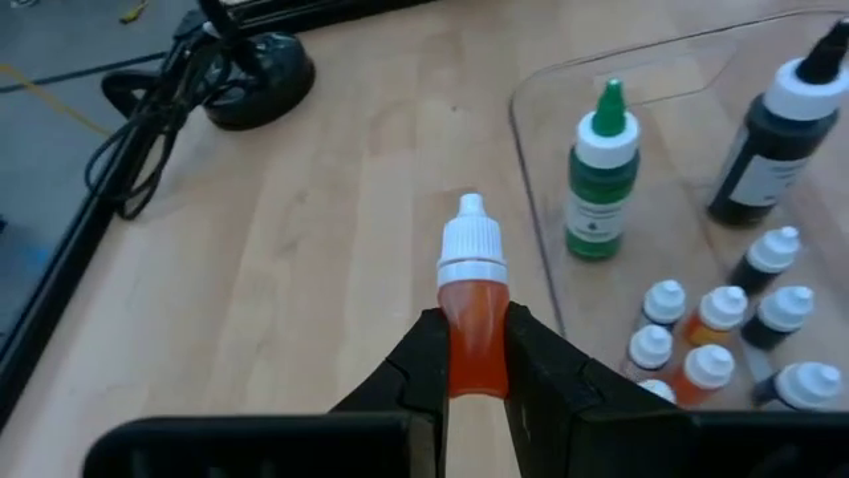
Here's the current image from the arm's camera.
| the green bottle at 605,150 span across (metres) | 0.032 |
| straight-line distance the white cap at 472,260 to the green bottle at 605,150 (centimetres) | 12.7 |
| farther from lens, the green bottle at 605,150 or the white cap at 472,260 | green bottle |
